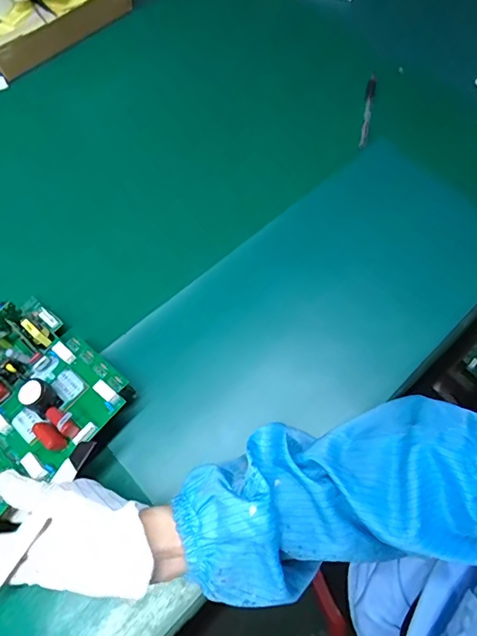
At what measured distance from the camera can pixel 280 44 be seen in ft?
2.152

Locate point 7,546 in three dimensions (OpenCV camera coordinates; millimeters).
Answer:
(-181, 180, 342)

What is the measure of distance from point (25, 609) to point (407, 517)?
31.2 cm

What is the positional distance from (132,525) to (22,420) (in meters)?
0.145

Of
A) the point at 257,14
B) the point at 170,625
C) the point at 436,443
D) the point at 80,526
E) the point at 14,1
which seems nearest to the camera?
the point at 436,443

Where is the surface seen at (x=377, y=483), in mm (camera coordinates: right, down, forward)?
(97, 116, 305)

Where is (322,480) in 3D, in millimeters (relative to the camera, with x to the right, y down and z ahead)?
(60, 116, 312)

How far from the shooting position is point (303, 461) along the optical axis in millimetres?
325

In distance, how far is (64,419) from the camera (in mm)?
354

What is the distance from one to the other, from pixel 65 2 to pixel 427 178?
1.758 ft

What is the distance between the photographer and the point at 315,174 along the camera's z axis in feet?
2.107

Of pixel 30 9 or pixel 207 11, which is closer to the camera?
pixel 30 9

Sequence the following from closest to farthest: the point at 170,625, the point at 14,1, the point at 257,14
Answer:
the point at 170,625, the point at 14,1, the point at 257,14

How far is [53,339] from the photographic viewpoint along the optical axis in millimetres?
424

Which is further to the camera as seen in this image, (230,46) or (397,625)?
(230,46)

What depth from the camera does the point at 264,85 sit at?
2.223 ft

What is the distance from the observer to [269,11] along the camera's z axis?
25.99 inches

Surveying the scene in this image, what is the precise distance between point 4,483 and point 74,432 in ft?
0.195

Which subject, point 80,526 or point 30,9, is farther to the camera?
point 30,9

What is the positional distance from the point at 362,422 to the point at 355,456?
0.112ft

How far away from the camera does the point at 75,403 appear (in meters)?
0.371

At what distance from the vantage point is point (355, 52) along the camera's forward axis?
1.931 ft

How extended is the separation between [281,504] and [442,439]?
0.396 feet
